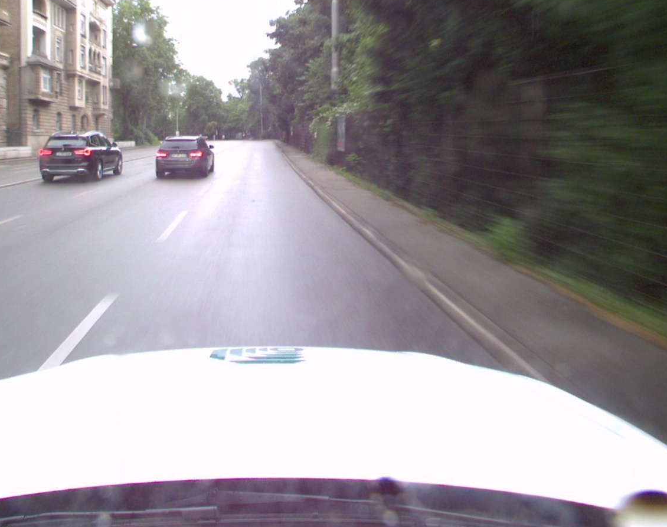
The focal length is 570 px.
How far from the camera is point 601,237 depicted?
6.60 metres

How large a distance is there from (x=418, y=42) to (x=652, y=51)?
5606mm

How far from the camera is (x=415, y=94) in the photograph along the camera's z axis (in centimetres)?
895

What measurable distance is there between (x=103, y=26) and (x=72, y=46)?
9.88 metres

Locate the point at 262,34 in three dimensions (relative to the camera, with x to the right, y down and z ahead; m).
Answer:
(-5.10, -16.23, 39.00)

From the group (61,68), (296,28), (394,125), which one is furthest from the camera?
(61,68)

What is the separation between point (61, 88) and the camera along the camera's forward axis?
50.8 meters

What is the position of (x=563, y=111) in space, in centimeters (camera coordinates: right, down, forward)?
(251, -169, 658)

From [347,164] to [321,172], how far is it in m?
0.97

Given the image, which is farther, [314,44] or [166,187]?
[314,44]

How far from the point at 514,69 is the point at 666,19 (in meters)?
5.03

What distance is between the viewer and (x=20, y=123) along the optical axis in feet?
143

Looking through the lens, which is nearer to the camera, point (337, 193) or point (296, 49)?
point (337, 193)

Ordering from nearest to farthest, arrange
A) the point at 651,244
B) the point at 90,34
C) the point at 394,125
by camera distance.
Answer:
the point at 651,244 < the point at 394,125 < the point at 90,34

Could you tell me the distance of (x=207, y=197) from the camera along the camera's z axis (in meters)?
13.1

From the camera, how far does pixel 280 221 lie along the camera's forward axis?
10.0 m

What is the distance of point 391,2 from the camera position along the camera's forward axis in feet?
27.0

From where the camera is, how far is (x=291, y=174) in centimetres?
2028

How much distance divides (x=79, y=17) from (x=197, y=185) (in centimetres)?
4695

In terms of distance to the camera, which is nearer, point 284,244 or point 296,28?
point 284,244

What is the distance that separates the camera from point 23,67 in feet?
140

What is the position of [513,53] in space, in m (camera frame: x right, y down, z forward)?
(2.62, -3.07, 8.48)

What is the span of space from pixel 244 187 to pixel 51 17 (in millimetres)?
44073
